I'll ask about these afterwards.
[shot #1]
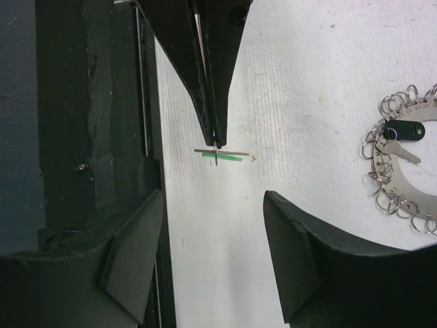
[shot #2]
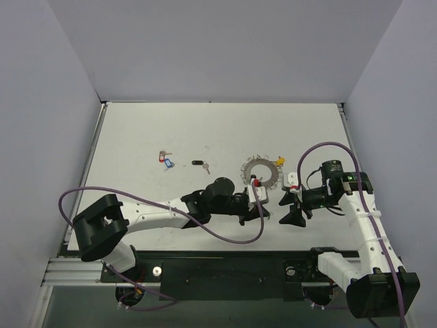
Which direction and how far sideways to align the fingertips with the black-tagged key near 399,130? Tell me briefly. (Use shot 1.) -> Roughly 8.1 inches right.
